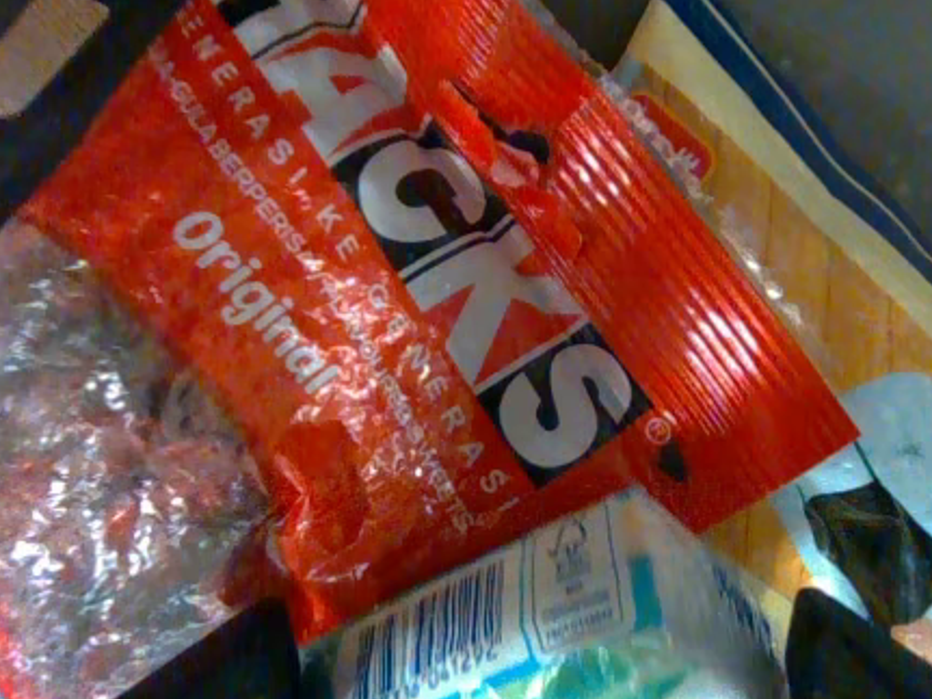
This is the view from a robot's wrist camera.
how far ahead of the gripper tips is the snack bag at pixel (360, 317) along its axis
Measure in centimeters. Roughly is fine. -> 2
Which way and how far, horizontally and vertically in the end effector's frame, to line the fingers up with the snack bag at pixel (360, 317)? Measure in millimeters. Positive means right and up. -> [-25, 37]
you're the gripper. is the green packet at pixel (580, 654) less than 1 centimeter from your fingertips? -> No.
